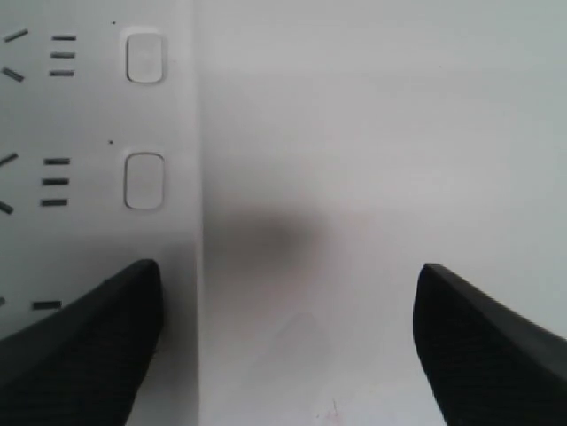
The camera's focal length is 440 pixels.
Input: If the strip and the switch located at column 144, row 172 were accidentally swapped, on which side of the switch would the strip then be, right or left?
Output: Right
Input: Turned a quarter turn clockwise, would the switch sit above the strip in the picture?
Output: No
